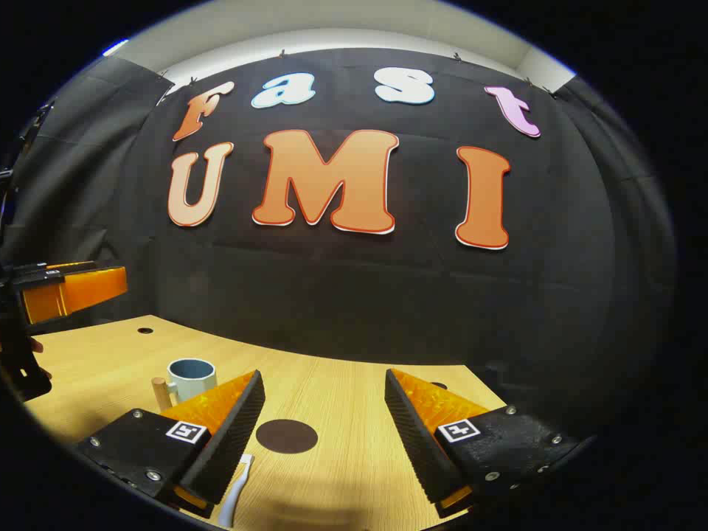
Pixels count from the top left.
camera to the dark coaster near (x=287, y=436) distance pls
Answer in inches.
about 10.4in
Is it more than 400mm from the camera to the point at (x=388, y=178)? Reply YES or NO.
YES
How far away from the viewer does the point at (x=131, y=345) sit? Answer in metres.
about 0.394m
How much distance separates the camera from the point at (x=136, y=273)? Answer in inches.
about 26.3in
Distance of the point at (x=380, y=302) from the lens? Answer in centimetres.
about 60.9cm
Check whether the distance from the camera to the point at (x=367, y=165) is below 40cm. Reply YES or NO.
NO
